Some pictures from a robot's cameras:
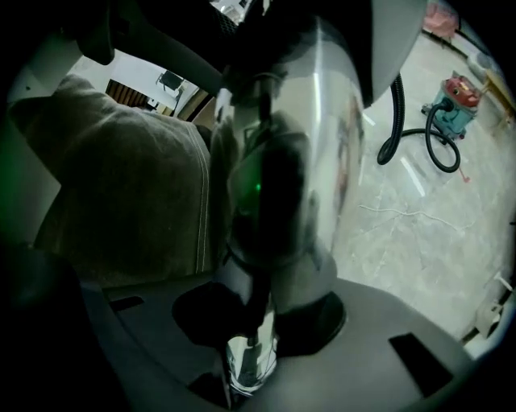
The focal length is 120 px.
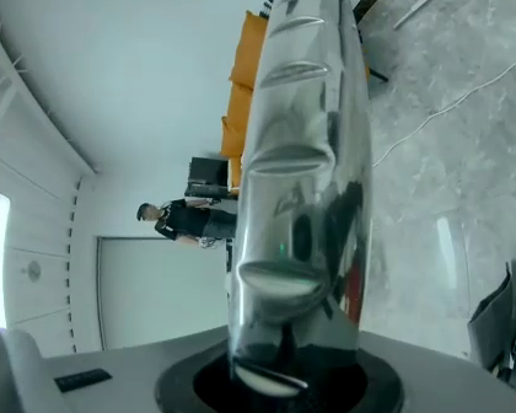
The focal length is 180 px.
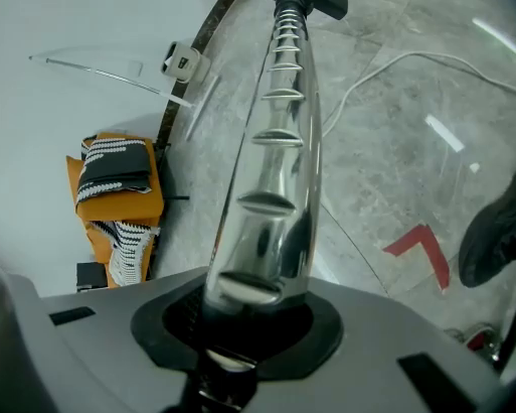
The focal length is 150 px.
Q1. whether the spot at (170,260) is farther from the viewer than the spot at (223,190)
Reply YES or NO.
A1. YES.

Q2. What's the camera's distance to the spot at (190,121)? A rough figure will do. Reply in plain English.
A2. The estimated depth of the spot at (190,121) from the camera is 77cm.

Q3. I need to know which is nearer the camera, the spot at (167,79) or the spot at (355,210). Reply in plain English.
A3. Between the spot at (355,210) and the spot at (167,79), the nearer to the camera turns out to be the spot at (355,210).

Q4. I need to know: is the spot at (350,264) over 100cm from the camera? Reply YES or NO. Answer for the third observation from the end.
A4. NO.

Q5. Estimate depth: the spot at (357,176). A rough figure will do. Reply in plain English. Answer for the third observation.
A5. The distance between the lens and the spot at (357,176) is 30cm.

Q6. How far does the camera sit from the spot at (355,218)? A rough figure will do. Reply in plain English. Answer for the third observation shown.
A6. In camera coordinates, the spot at (355,218) has a depth of 31cm.

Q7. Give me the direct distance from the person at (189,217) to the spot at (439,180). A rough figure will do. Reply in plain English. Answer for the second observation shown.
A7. The 3D distance between the person at (189,217) and the spot at (439,180) comes to 219cm.

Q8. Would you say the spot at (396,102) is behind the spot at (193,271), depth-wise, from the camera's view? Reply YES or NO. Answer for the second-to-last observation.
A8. NO.

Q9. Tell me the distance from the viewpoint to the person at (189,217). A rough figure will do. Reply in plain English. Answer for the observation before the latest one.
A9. The person at (189,217) has a depth from the camera of 213cm.

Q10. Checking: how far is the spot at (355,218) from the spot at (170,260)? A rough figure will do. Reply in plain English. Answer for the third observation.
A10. The spot at (355,218) and the spot at (170,260) sit about 126cm from each other.

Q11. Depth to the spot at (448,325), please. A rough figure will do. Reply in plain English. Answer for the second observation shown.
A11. In camera coordinates, the spot at (448,325) has a depth of 40cm.

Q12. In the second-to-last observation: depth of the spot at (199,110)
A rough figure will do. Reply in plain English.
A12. From where the picture was taken, the spot at (199,110) is about 179cm away.

